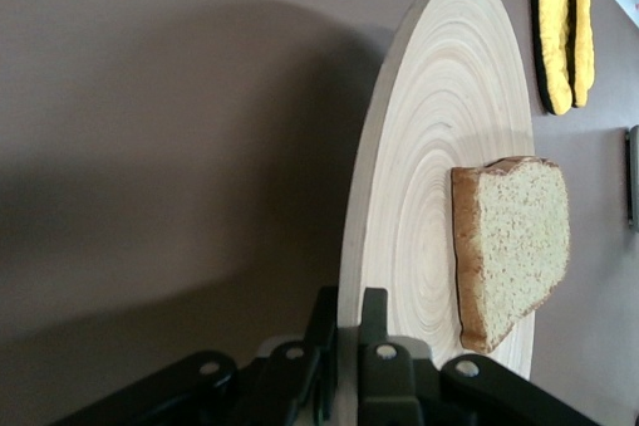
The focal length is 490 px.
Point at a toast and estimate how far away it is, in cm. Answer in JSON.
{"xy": [515, 245], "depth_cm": 31.1}
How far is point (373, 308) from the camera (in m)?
0.146
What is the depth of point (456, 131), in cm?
27.4
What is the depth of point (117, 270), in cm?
18.3
